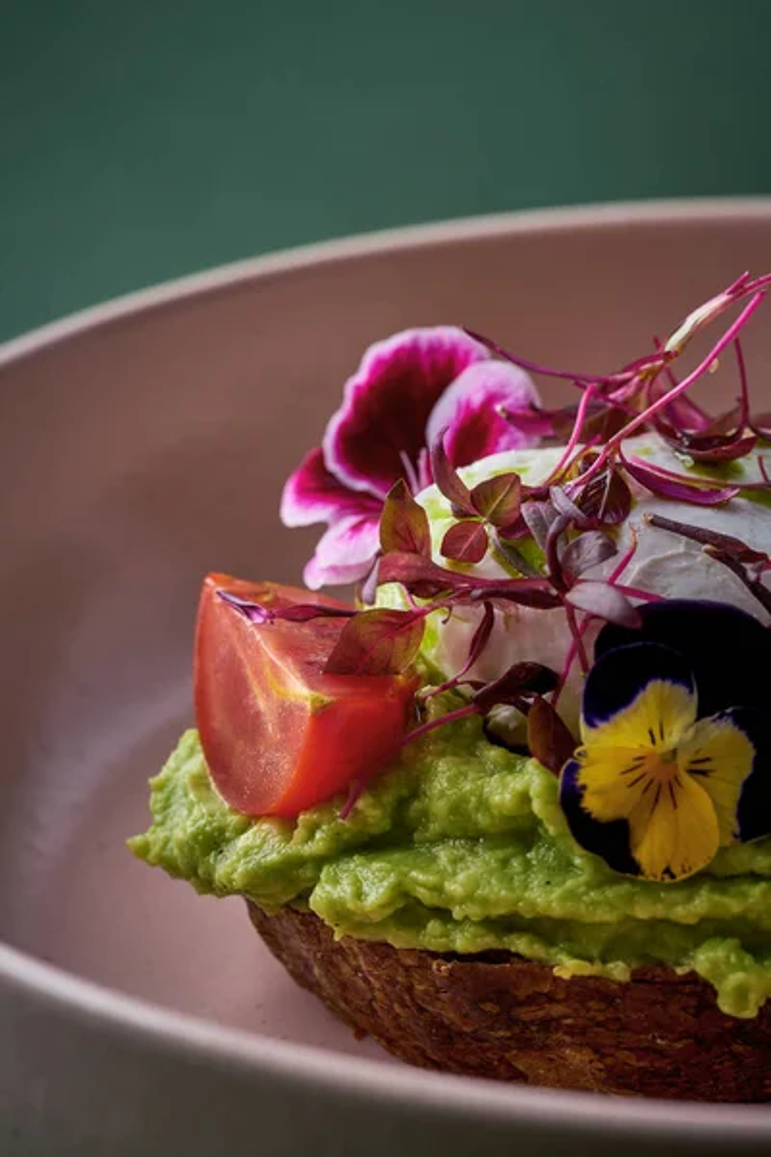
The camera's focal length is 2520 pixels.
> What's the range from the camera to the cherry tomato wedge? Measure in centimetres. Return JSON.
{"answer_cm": 28.9}
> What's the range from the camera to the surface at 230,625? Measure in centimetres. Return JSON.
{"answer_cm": 30.7}
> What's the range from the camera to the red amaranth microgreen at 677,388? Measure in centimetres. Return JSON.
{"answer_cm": 30.7}
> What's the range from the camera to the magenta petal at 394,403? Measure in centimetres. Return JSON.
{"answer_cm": 36.8}
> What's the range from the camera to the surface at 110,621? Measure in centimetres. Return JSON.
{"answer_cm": 39.1}
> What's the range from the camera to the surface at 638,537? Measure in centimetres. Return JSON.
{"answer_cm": 28.4}
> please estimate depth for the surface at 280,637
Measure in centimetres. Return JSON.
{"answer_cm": 29.9}
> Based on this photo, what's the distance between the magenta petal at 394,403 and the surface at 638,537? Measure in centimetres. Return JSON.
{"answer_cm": 9.1}
